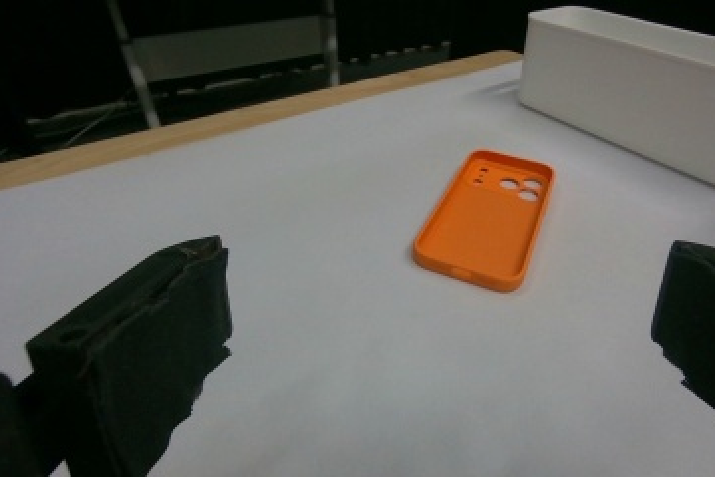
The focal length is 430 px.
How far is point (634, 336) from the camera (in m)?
0.245
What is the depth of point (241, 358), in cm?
22.3
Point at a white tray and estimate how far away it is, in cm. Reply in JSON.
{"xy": [706, 102], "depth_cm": 35.0}
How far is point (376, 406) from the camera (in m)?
0.206
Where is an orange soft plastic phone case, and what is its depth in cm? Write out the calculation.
Position in the image: (475, 241)
Endpoints: (440, 202), (536, 233)
Span in the image = sqrt((536 - 440)**2 + (233 - 202)**2) = 101 px
Physical span ~ 7.5 cm
Distance from the camera = focal length * physical span / span in the image = 430 * 7.5 / 101 = 31.9 cm
